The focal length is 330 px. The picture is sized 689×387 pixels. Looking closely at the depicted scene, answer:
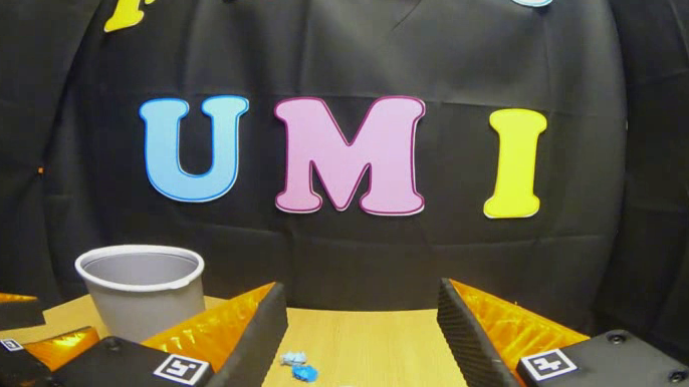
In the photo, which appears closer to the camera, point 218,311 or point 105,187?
point 218,311

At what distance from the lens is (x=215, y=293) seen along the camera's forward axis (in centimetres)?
81.6

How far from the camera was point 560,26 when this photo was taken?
2.056ft

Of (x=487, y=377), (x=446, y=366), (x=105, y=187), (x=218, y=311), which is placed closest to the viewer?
(x=487, y=377)

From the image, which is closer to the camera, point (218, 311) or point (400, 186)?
point (218, 311)

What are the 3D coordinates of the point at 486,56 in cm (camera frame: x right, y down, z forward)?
(35.1, -37.2, 66.5)

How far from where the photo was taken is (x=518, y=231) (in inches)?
29.11

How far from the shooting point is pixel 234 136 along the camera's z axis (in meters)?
0.728

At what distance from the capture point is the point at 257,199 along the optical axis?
29.88 inches

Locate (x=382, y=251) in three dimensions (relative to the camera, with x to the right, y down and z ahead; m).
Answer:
(0.090, 0.161, 0.769)

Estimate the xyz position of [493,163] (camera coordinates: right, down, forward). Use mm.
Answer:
(357, -72, 710)

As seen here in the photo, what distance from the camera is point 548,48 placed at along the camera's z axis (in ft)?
2.117

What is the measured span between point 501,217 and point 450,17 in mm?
586

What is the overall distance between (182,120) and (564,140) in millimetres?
996

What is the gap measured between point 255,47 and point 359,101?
306 mm

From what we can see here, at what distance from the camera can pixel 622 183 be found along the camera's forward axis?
0.678 metres

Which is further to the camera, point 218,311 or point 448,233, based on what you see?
point 448,233

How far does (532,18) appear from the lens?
63.3 cm

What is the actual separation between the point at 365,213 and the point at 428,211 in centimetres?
14.9

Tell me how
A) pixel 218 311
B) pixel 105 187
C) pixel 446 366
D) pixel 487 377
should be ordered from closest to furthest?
pixel 487 377, pixel 218 311, pixel 446 366, pixel 105 187

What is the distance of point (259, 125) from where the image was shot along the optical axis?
729mm

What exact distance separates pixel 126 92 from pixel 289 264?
706 millimetres
